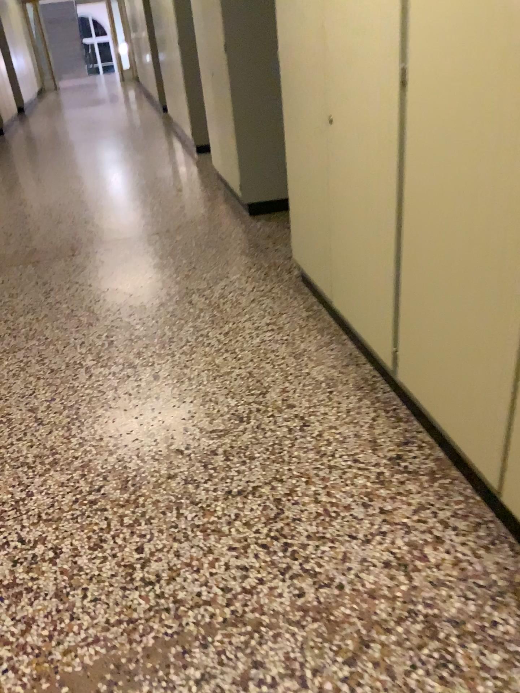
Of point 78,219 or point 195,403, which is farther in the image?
point 78,219

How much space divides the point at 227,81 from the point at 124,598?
352 centimetres

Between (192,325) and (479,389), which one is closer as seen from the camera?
(479,389)

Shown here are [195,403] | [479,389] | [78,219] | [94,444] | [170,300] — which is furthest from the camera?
[78,219]

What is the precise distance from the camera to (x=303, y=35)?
2.29 meters

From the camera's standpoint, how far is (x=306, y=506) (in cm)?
180

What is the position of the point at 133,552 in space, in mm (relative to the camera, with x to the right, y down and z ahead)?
(-375, 635, 1712)

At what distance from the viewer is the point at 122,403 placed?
7.89ft

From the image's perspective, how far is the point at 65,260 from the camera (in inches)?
160

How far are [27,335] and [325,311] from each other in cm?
160

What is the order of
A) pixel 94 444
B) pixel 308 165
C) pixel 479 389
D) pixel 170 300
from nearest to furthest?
pixel 479 389 → pixel 94 444 → pixel 308 165 → pixel 170 300

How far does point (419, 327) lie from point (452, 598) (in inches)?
31.8

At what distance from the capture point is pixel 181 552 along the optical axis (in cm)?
170

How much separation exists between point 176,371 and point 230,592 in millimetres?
1197

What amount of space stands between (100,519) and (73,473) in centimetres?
28

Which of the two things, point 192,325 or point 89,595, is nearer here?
point 89,595

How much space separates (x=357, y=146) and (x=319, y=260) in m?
0.82

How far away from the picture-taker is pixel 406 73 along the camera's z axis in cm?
160

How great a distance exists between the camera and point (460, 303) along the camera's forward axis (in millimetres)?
1581

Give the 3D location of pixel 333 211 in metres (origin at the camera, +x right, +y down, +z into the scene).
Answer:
(0.31, -0.53, 2.37)

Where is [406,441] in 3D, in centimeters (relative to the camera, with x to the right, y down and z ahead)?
(52, 36, 203)

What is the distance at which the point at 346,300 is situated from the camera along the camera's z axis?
2488 mm

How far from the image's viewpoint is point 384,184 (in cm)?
193
